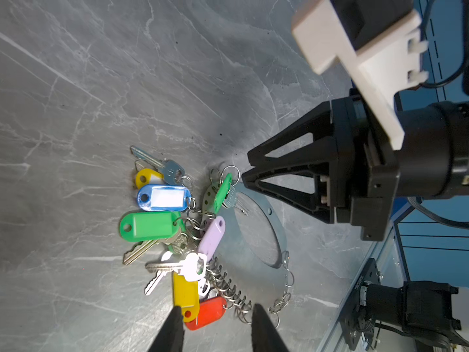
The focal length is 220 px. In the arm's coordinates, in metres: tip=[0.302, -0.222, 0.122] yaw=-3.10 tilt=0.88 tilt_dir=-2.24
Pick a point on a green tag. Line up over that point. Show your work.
Green tag: pixel (142, 226)
Going straight down, the gripper lands at: (131, 277)
Gap right in the image: about 0.003 m
Gap up in the image: about 0.038 m
Image right, in the arm's axes = (cos(yaw), sin(yaw)) = (cos(-3.10), sin(-3.10)) = (-0.999, -0.042)
Image up, in the arm's axes = (-sin(yaw), cos(yaw)) = (0.042, -0.999)
Move = gap right * image right + gap up * image up = 0.003 * (-0.999, -0.042) + 0.038 * (0.042, -0.999) = (-0.001, -0.038) m
New position = tip + move = (0.302, -0.222) + (-0.001, -0.038) = (0.301, -0.260) m
Length of the move = sqrt((-0.001)^2 + (-0.038)^2) = 0.038 m
Lined up before the move (within 0.02 m)? 0.038 >= 0.02, so no
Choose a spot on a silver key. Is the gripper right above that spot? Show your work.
Silver key: pixel (172, 172)
Going straight down, the gripper lands at: (131, 277)
Gap right in the image: about 0.032 m
Gap up in the image: about 0.086 m
Image right, in the arm's axes = (cos(yaw), sin(yaw)) = (cos(-3.10), sin(-3.10)) = (-0.999, -0.042)
Image up, in the arm's axes = (-sin(yaw), cos(yaw)) = (0.042, -0.999)
Move = gap right * image right + gap up * image up = 0.032 * (-0.999, -0.042) + 0.086 * (0.042, -0.999) = (-0.028, -0.087) m
New position = tip + move = (0.302, -0.222) + (-0.028, -0.087) = (0.274, -0.309) m
Length of the move = sqrt((-0.028)^2 + (-0.087)^2) = 0.091 m
Lined up (within 0.02 m)? 0.091 >= 0.02, so no
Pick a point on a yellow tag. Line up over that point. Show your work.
Yellow tag: pixel (148, 176)
Going straight down, the gripper lands at: (131, 277)
Gap right in the image: about 0.007 m
Gap up in the image: about 0.078 m
Image right, in the arm's axes = (cos(yaw), sin(yaw)) = (cos(-3.10), sin(-3.10)) = (-0.999, -0.042)
Image up, in the arm's axes = (-sin(yaw), cos(yaw)) = (0.042, -0.999)
Move = gap right * image right + gap up * image up = 0.007 * (-0.999, -0.042) + 0.078 * (0.042, -0.999) = (-0.004, -0.078) m
New position = tip + move = (0.302, -0.222) + (-0.004, -0.078) = (0.298, -0.300) m
Length of the move = sqrt((-0.004)^2 + (-0.078)^2) = 0.078 m
Lined up before the move (within 0.02 m)? 0.078 >= 0.02, so no
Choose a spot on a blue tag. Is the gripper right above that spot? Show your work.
Blue tag: pixel (157, 198)
Going straight down, the gripper lands at: (131, 277)
Gap right in the image: about 0.014 m
Gap up in the image: about 0.060 m
Image right, in the arm's axes = (cos(yaw), sin(yaw)) = (cos(-3.10), sin(-3.10)) = (-0.999, -0.042)
Image up, in the arm's axes = (-sin(yaw), cos(yaw)) = (0.042, -0.999)
Move = gap right * image right + gap up * image up = 0.014 * (-0.999, -0.042) + 0.060 * (0.042, -0.999) = (-0.011, -0.061) m
New position = tip + move = (0.302, -0.222) + (-0.011, -0.061) = (0.291, -0.283) m
Length of the move = sqrt((-0.011)^2 + (-0.061)^2) = 0.062 m
Lined up (within 0.02 m)? 0.062 >= 0.02, so no
